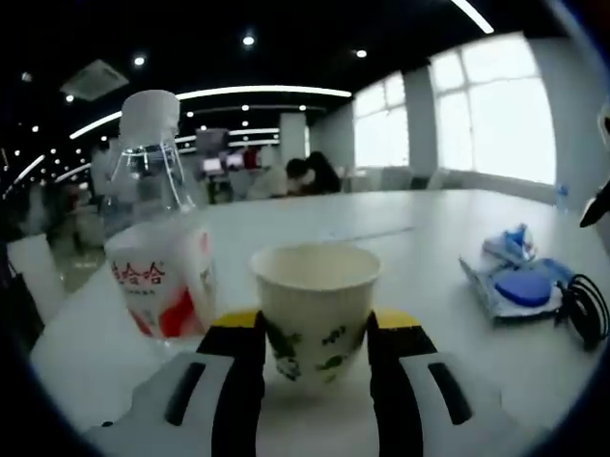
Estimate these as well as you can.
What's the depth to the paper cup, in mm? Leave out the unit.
77
